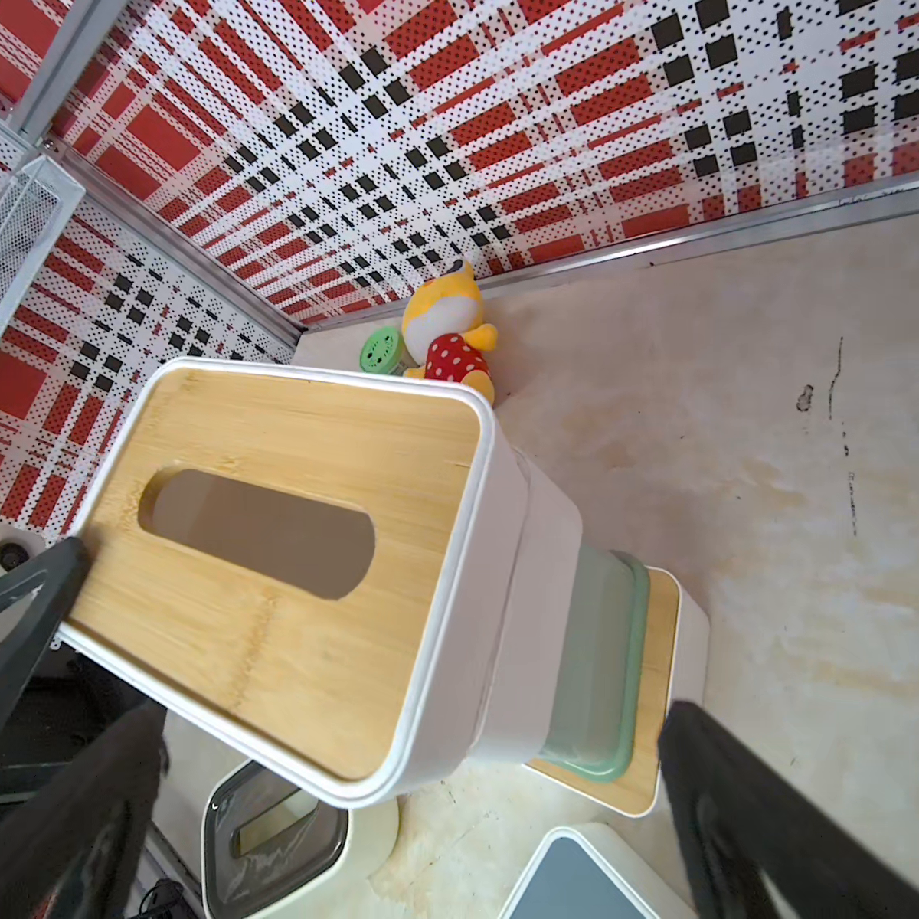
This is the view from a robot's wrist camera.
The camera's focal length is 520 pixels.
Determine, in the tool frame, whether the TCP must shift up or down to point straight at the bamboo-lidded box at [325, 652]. down
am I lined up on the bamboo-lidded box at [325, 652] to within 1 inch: no
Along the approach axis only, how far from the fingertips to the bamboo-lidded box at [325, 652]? 2.3 inches
